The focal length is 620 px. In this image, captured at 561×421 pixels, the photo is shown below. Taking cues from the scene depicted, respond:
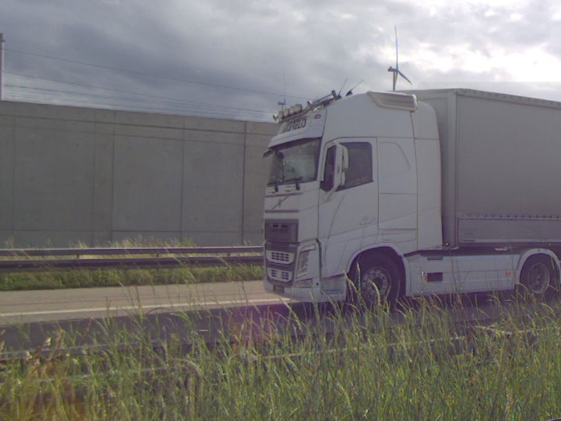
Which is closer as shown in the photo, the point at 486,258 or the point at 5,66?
the point at 486,258

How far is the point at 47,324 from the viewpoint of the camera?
9659 mm

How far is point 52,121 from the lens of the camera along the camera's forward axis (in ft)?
76.0

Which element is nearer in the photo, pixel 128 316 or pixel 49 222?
pixel 128 316

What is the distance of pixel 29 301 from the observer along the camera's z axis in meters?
12.7

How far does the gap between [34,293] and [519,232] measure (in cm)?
1009

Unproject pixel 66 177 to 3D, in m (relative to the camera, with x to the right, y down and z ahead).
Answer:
(-7.16, -1.09, 23.29)

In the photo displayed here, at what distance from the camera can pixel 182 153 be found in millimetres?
24588

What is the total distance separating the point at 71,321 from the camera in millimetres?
9972

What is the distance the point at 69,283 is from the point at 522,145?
1152 cm

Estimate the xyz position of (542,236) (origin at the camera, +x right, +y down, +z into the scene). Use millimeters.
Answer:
(5422, 510, 12209)

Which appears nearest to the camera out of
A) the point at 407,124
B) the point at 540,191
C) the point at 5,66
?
the point at 407,124

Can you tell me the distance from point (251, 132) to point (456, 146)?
580 inches

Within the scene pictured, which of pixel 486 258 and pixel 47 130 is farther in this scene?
pixel 47 130

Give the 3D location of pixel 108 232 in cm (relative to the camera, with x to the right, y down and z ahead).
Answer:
(-594, 75, 2374)

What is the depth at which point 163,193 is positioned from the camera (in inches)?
958

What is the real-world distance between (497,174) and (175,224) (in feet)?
49.6

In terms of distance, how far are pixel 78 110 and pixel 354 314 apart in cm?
1618

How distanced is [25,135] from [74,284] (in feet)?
28.4

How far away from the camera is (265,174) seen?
25648 mm

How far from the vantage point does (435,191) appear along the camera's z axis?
1126 centimetres

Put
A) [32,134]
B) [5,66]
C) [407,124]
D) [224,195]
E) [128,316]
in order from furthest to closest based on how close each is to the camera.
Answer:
[5,66]
[224,195]
[32,134]
[407,124]
[128,316]

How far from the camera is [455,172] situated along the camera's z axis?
11.5 m
